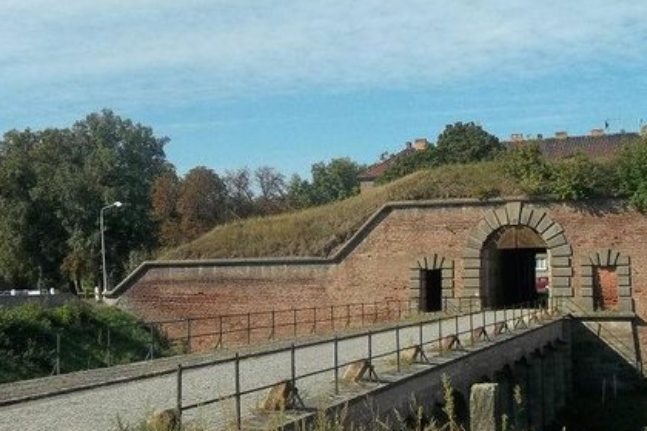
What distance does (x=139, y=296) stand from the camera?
37.5 meters

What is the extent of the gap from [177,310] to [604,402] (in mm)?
15069

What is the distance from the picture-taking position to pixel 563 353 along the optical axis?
103 feet

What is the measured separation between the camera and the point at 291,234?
3677cm

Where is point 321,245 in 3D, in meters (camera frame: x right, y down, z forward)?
(-0.09, 1.06, 35.94)

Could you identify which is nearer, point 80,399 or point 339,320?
point 80,399

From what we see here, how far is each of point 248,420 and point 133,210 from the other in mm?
45613

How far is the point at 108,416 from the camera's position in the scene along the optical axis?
1318cm

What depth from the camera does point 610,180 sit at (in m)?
32.7

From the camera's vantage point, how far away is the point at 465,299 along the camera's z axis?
3415cm

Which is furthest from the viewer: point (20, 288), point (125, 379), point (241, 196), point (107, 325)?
point (241, 196)

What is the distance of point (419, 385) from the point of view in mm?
15463

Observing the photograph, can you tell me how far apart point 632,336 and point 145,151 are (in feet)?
138

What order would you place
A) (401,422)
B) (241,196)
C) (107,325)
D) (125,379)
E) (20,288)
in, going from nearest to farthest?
1. (401,422)
2. (125,379)
3. (107,325)
4. (20,288)
5. (241,196)

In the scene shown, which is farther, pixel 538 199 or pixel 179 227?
pixel 179 227

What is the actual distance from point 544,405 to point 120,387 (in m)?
13.8

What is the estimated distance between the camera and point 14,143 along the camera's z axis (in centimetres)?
5610

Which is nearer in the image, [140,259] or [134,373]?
[134,373]

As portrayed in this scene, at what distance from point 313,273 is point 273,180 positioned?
4442cm

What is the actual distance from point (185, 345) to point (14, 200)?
22.4 metres

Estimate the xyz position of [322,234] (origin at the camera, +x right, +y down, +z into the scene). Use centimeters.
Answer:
(-3, 69, 3642)

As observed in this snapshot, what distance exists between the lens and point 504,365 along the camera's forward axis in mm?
22130

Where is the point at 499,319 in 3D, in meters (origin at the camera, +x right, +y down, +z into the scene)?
(4.92, 2.91, 28.70)
